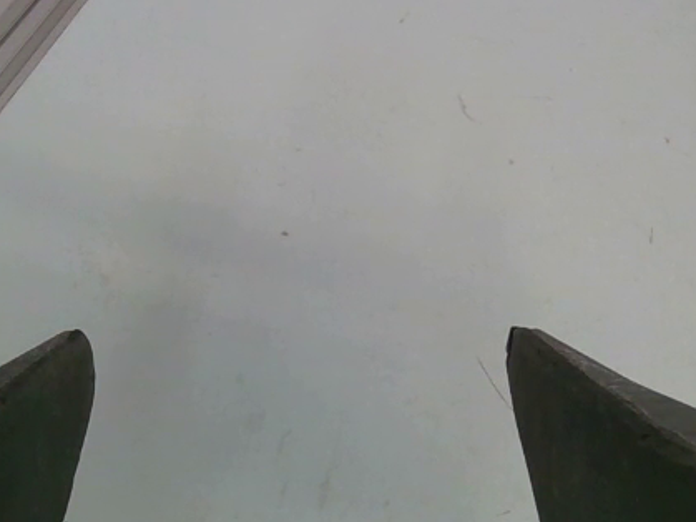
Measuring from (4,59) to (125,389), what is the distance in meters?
0.237

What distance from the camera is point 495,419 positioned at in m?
0.258

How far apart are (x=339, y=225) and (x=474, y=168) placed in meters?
0.073

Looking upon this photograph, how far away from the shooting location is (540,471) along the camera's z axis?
133 mm

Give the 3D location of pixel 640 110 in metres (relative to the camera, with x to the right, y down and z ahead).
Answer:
(0.148, -0.076, 0.371)

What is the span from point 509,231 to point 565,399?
0.198m

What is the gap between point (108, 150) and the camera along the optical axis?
0.311 m

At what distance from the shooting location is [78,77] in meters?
0.337

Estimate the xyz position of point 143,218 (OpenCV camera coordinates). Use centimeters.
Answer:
(-8.5, -1.7, 29.1)

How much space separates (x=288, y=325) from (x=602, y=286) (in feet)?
0.431

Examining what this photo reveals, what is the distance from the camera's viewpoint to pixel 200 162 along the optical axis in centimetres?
31.4

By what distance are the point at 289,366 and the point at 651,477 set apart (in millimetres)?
179

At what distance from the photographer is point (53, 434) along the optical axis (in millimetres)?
123

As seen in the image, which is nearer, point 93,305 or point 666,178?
point 93,305

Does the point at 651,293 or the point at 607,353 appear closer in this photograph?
the point at 607,353

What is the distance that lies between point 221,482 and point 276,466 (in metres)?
0.019

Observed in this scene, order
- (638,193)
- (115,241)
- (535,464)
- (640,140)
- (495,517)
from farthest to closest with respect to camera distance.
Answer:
(640,140), (638,193), (115,241), (495,517), (535,464)

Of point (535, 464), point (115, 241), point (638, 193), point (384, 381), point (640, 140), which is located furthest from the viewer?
point (640, 140)

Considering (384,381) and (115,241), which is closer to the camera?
(384,381)

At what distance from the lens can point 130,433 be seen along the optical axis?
0.777ft

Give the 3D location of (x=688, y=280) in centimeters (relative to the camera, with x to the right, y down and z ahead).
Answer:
(14.3, 0.8, 30.8)

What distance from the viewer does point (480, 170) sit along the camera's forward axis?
1.087ft

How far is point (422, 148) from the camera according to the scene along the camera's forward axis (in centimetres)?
33.6
